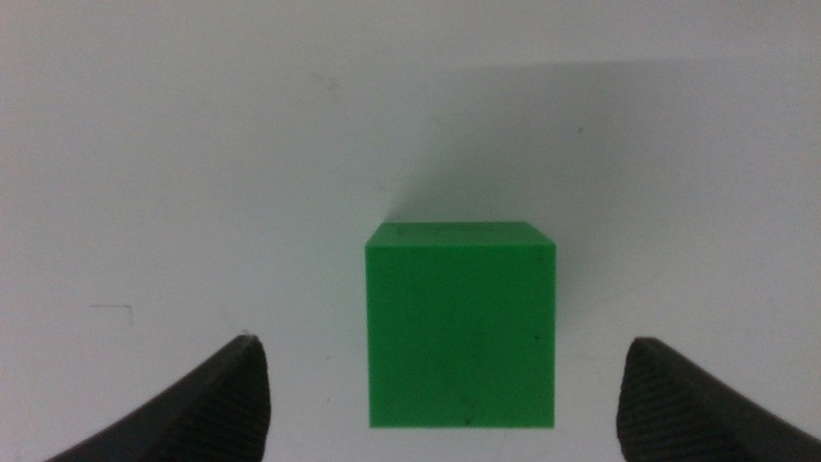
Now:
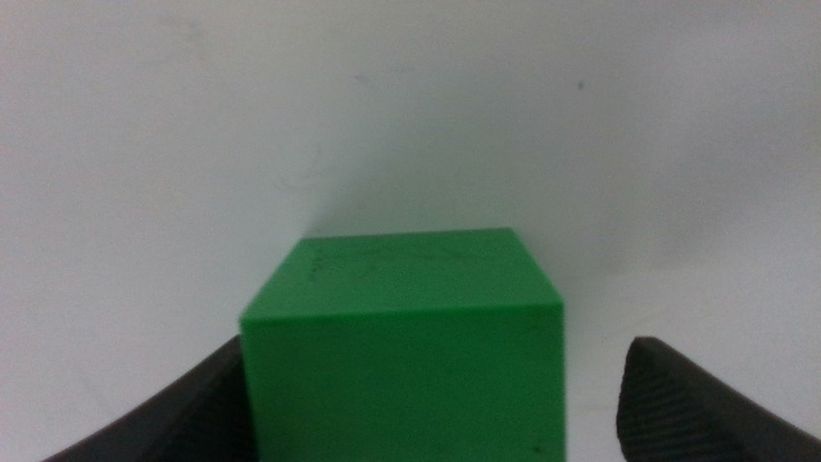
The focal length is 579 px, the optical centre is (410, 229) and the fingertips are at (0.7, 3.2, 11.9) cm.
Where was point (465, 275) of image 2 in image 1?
[498, 239]
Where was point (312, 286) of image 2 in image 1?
[402, 237]
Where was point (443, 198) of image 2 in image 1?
[482, 199]
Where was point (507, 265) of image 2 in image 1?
[522, 232]
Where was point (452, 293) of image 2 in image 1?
[491, 244]
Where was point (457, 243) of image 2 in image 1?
[490, 228]
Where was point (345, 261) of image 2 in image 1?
[419, 230]
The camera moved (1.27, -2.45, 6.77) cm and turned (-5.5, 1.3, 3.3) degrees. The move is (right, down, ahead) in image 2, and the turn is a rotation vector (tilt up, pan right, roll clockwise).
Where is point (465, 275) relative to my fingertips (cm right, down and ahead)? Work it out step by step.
In image 1: (498, 239)
Lens distortion: small
Corrected for the turn = (498, 239) rotated by (5.5, -1.3, -3.3) degrees = (484, 179)
Shift in y = 179 − 275 = -96 px
Pixels from centre = 179 − 229 = -50 px
Depth = (focal length × move down − pixels from centre × move ahead) / shift = (579 × (-2.45) − (-50) × 6.77) / (-96) = (-1418.55 − (-338.5)) / (-96) = -1080.05 / (-96) = 11.3 cm
Right of the camera = (x − centre x) × depth / focal length = (465 − 410) × 11.3 / 579 = 1.1 cm
Down from the camera = (y − centre y) × depth / focal length = (275 − 229) × 11.3 / 579 = 0.9 cm
Offset = (right, down, depth) − fingertips = (1.1, 0.9, 11.3) − (0.7, 3.2, 11.9) = (0.4, -2.3, -0.6) cm
Is that point where the fingertips would close? no
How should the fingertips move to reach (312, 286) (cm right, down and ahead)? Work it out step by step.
In image 1: (402, 237)
Lens distortion: small
Corrected for the turn = (402, 237) rotated by (5.5, -1.3, -3.3) degrees = (388, 182)
Shift in y = 182 − 286 = -104 px
Pixels from centre = 182 − 229 = -47 px
Depth = (focal length × move down − pixels from centre × move ahead) / shift = (579 × (-2.45) − (-47) × 6.77) / (-104) = (-1418.55 − (-318.19)) / (-104) = -1100.36 / (-104) = 10.6 cm
Right of the camera = (x − centre x) × depth / focal length = (312 − 410) × 10.6 / 579 = -1.8 cm
Down from the camera = (y − centre y) × depth / focal length = (286 − 229) × 10.6 / 579 = 1.0 cm
Offset = (right, down, depth) − fingertips = (-1.8, 1.0, 10.6) − (0.7, 3.2, 11.9) = (-2.5, -2.2, -1.3) cm
Is that point where the fingertips would close? no
